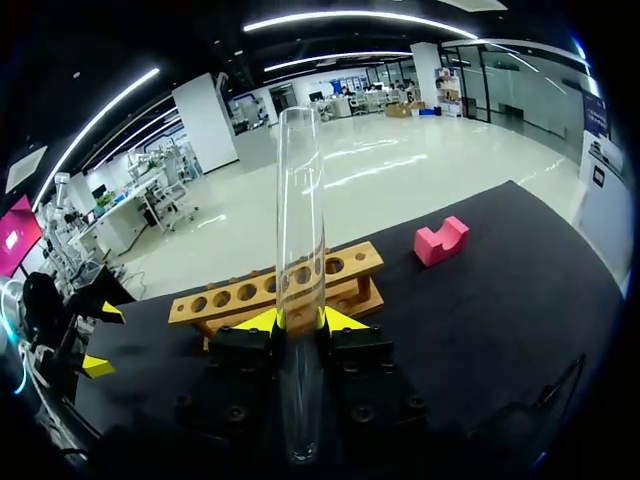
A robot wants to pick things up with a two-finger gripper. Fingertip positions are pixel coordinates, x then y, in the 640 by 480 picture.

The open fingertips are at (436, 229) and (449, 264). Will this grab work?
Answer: Yes

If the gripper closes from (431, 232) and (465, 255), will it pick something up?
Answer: Yes

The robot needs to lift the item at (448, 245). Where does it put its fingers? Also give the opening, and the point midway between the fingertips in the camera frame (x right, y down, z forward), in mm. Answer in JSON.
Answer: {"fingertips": [[434, 231], [449, 262]], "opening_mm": 70, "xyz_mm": [202, 20, 271]}

